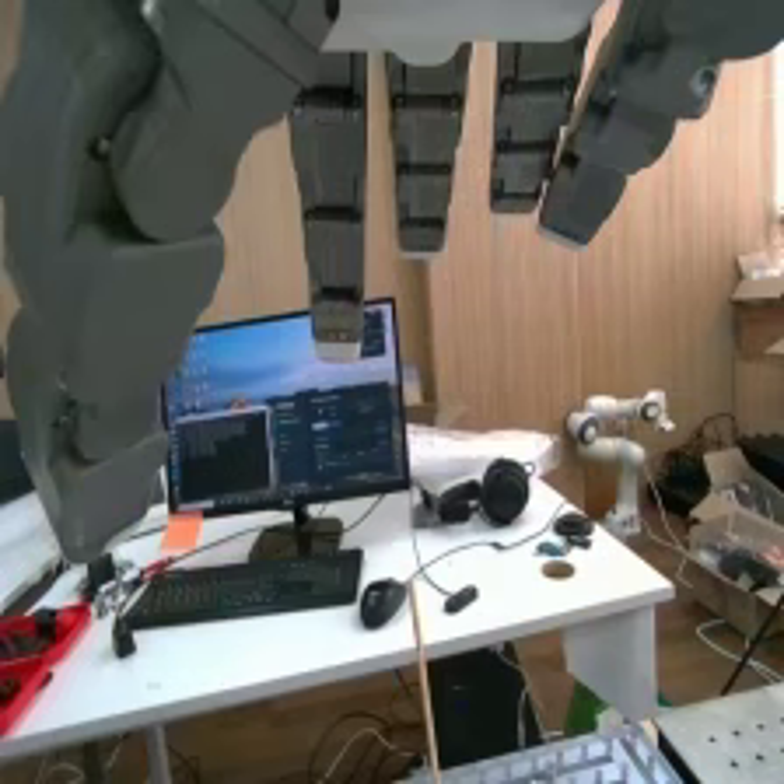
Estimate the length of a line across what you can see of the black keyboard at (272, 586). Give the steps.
Actual span ≈ 43.7 cm
Edges: (136, 603), (358, 576)
Span in pixels = √((358 − 136)² + (603 − 576)²) = 224 px
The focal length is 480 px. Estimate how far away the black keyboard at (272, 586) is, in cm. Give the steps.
Depth = focal length × actual span / span in pixels = 480 × 43.7 / 224 = 93.6 cm
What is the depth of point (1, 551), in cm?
109.6
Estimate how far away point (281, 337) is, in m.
1.08
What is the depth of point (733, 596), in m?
1.96
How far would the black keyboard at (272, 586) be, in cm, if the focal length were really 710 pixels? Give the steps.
Depth = focal length × actual span / span in pixels = 710 × 43.7 / 224 = 138.5 cm
